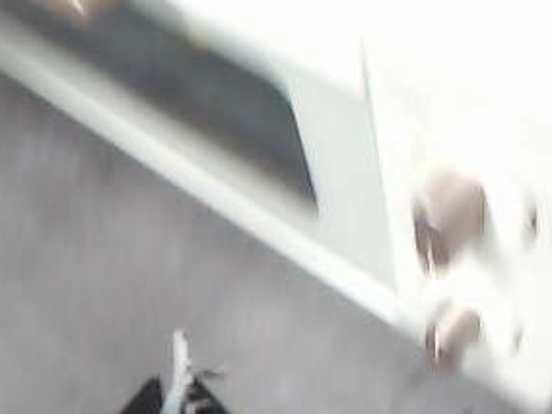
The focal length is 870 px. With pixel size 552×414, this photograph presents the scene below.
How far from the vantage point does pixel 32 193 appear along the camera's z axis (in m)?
0.459

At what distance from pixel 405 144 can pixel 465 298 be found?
0.070 meters

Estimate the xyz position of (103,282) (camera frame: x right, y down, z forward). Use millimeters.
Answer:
(-84, 37, 424)

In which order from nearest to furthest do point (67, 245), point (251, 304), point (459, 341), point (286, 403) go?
1. point (459, 341)
2. point (286, 403)
3. point (251, 304)
4. point (67, 245)

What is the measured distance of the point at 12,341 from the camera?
0.415m

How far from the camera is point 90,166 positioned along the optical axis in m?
0.462

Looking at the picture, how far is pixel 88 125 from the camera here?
477 mm

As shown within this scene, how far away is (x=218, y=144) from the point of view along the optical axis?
374mm

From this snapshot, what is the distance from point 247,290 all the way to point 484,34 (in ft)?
0.745

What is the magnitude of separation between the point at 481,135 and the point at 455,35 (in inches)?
1.02

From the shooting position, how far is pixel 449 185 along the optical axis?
232 millimetres

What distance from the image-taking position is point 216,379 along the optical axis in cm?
39.0

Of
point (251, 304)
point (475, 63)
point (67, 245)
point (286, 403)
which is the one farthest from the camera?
point (67, 245)

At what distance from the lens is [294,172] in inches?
13.62

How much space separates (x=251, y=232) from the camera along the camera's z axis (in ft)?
1.400

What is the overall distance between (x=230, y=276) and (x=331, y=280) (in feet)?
0.203

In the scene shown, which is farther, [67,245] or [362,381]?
[67,245]

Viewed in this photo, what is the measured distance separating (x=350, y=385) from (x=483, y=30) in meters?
0.210

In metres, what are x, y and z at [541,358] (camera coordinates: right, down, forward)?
(0.085, 0.049, 0.295)

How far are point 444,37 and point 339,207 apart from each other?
11.7cm

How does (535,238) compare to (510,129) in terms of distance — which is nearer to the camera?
(510,129)

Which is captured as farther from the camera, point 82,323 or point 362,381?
point 82,323

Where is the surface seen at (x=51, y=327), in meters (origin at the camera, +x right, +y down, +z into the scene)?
(-0.109, 0.059, 0.416)
